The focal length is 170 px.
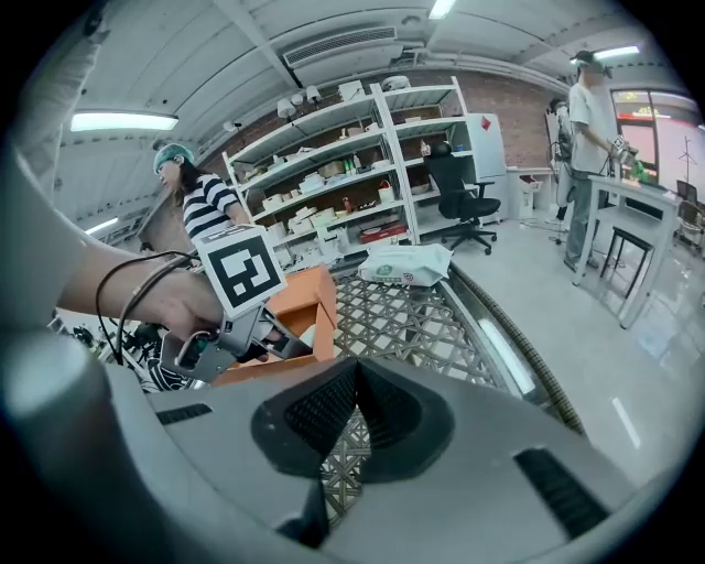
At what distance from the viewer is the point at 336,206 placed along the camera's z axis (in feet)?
7.955

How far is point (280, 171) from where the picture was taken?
5.693 feet

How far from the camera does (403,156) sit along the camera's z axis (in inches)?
81.73

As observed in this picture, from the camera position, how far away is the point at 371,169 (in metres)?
1.730

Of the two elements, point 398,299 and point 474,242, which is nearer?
point 398,299

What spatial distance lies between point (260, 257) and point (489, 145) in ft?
9.053

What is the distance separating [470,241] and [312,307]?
81.41 inches

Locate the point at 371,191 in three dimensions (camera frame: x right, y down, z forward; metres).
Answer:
(0.219, -1.275, 2.314)

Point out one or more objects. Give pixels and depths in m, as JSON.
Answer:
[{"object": "office chair", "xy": [464, 203], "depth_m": 1.420}]

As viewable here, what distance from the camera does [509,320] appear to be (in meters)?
0.180

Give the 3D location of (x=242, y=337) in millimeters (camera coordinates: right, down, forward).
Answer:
(-110, 59, 136)

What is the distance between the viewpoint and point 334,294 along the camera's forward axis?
0.373 meters

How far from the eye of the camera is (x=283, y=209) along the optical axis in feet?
8.007

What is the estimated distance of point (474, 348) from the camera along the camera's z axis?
184 mm

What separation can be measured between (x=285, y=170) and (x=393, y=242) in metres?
1.651

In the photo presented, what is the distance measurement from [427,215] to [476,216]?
1.152m

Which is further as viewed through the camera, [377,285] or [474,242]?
[474,242]

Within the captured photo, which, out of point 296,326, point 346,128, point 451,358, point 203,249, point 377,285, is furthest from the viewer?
point 346,128
